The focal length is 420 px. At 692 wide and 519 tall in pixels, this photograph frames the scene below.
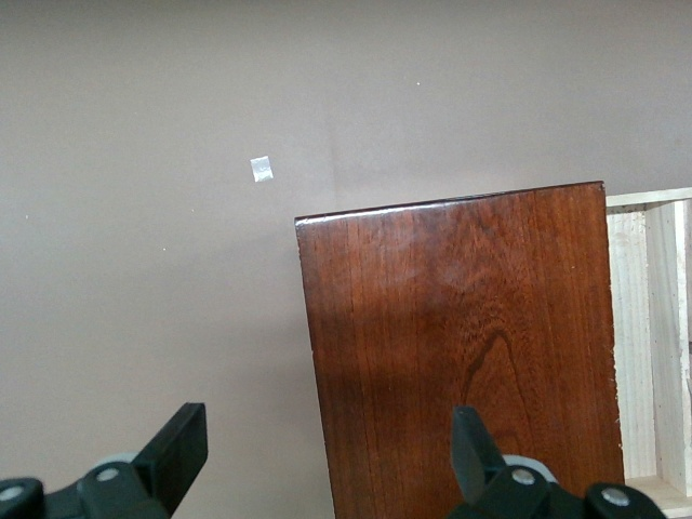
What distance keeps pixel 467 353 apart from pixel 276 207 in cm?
31.8

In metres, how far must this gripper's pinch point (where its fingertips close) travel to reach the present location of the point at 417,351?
0.204

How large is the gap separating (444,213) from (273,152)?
11.36 inches

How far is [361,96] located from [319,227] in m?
0.276

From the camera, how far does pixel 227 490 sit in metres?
0.582

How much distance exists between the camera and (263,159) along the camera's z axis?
54.9cm

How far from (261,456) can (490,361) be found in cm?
37.7

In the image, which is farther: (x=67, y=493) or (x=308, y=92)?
(x=308, y=92)

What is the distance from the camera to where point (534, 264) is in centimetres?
35.2

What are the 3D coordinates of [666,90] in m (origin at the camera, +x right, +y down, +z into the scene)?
(0.419, -0.230, 0.549)

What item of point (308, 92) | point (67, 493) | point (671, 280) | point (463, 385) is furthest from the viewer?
point (308, 92)

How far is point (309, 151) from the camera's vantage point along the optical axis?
55.0 cm

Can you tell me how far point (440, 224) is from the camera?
34.9cm

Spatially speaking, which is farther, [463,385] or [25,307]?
[25,307]

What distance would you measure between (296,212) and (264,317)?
14.8 cm

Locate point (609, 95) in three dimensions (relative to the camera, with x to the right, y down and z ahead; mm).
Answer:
(344, -223, 549)

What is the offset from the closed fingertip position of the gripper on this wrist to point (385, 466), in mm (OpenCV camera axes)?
(42, 115, 200)

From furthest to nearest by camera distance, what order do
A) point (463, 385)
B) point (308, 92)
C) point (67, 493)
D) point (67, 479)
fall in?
1. point (67, 479)
2. point (308, 92)
3. point (463, 385)
4. point (67, 493)

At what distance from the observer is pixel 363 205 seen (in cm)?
55.6

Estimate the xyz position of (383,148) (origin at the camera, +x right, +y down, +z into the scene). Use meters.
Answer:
(0.045, -0.152, 0.551)

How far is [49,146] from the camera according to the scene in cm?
54.5

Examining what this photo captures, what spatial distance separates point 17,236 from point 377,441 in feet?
1.773

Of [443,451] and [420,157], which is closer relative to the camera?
[443,451]

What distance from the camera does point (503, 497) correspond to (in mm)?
97

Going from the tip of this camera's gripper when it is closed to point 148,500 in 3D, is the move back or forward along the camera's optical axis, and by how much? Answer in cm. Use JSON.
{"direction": "back", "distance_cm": 6.2}

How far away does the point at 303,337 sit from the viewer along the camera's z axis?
568 millimetres

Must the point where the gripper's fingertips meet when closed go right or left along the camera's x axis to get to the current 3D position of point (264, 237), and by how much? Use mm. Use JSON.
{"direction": "left", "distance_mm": 103}
